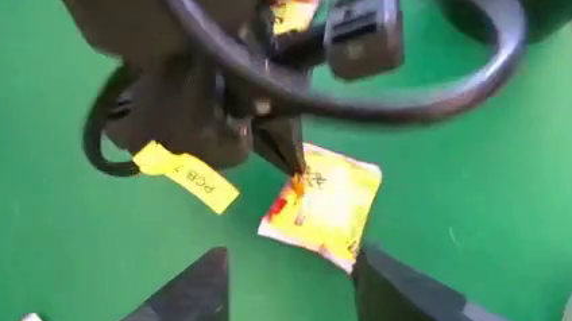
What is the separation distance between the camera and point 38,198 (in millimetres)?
343

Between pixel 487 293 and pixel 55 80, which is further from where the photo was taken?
pixel 55 80

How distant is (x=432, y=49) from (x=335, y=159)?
0.13m

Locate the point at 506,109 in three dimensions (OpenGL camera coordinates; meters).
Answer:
(0.171, 0.039, -0.356)

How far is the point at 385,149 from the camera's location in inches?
13.73

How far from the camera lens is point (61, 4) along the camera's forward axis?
1.316 feet

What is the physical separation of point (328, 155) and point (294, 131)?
65mm

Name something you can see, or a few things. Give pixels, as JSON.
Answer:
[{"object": "yellow label", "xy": [188, 176]}]

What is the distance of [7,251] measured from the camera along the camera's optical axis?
33.0 centimetres

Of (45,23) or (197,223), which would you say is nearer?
(197,223)

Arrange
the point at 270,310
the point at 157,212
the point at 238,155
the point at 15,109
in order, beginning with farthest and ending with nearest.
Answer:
the point at 15,109
the point at 157,212
the point at 270,310
the point at 238,155

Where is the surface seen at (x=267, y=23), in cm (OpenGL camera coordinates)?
(-1.0, 7.1, -23.2)

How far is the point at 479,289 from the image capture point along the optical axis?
0.31 metres

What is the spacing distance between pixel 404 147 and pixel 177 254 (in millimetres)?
193

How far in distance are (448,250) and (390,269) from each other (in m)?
0.26

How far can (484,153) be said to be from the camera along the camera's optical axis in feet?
1.13

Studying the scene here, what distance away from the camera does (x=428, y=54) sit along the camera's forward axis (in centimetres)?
37.3

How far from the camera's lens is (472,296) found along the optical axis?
31.3 cm
